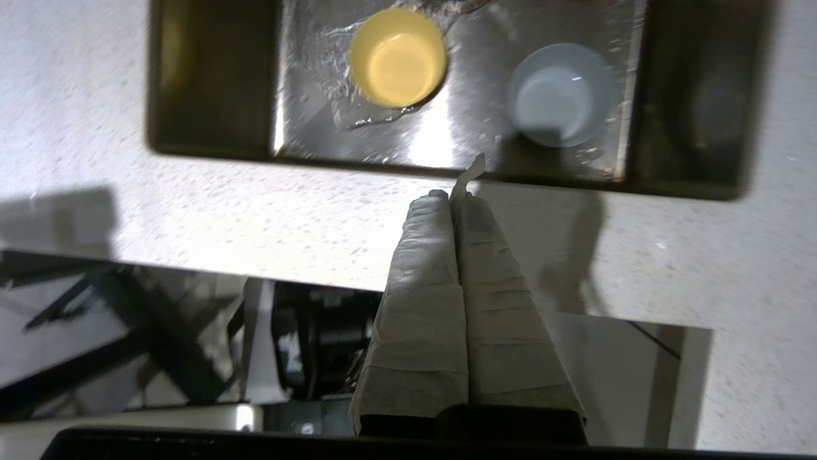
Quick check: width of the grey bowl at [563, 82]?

about 122 mm

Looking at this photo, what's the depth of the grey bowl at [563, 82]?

about 488 mm

